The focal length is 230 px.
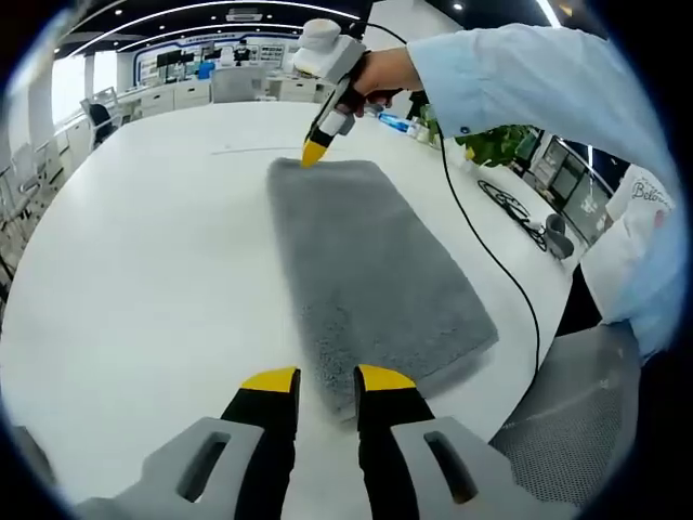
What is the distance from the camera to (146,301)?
0.513 feet

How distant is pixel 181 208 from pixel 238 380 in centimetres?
23.2

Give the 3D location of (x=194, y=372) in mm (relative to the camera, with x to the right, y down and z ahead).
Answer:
(-112, 83, 137)

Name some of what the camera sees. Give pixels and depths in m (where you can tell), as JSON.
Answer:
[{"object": "mesh chair", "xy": [574, 433]}, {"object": "black cable", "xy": [486, 249]}, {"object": "grey towel", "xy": [368, 260], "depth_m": 0.248}, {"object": "potted plant", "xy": [493, 141], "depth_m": 0.523}, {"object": "white table", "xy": [141, 249]}]

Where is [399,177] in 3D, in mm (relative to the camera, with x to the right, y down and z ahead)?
(122, -182, 446)

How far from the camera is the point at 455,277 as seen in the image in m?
0.244

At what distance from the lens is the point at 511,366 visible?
20.4cm

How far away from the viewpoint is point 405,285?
230 mm

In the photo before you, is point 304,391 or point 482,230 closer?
point 304,391

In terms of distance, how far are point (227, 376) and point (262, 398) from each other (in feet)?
0.307

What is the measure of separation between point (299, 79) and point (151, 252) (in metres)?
2.761

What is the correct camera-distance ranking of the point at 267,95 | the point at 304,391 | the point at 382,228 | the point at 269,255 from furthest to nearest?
the point at 267,95, the point at 382,228, the point at 269,255, the point at 304,391

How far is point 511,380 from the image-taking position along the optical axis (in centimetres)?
19.0

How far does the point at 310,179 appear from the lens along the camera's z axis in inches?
12.50

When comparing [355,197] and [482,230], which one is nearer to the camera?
[355,197]

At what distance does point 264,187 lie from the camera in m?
0.310

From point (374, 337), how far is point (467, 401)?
119 mm

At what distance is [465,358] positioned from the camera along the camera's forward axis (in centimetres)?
17.4
